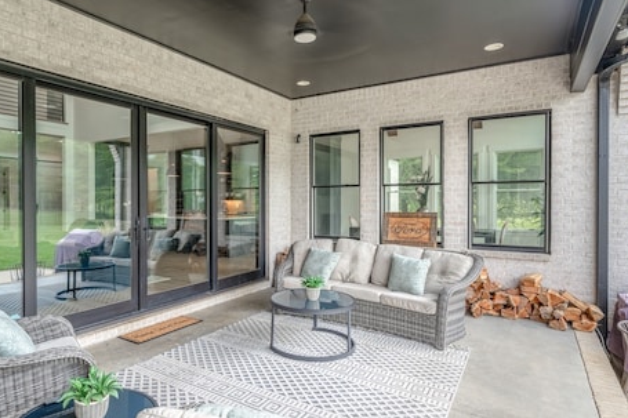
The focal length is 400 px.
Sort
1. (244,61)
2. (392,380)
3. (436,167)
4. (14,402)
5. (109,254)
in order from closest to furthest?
(14,402), (392,380), (109,254), (244,61), (436,167)

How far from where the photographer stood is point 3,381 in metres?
2.15

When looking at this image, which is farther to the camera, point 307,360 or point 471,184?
point 471,184

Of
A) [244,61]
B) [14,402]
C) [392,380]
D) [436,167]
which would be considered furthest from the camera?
[436,167]

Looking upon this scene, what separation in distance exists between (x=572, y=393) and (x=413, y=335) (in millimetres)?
1420

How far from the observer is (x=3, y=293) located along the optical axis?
3.41m

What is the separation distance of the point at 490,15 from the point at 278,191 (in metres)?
4.12

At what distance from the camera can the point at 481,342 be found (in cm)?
456

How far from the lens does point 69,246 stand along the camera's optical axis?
4.07m

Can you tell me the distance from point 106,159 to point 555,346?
5.33 meters

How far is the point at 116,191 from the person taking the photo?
14.8ft

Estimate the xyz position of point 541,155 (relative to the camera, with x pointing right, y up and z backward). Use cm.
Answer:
(311, 74, -592)

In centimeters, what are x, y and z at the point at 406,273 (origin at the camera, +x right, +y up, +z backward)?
(103, -74, -471)

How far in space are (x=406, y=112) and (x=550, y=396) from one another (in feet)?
14.7

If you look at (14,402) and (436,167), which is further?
(436,167)

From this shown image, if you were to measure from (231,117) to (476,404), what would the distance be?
190 inches

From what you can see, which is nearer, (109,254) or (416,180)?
(109,254)

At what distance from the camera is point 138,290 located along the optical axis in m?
4.63

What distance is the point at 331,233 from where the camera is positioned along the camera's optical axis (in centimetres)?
738

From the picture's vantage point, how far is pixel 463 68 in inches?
243

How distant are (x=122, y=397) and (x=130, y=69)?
377 centimetres

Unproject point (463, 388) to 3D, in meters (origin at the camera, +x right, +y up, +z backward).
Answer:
(1.19, -1.46, -3.43)

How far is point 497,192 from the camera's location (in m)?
6.16
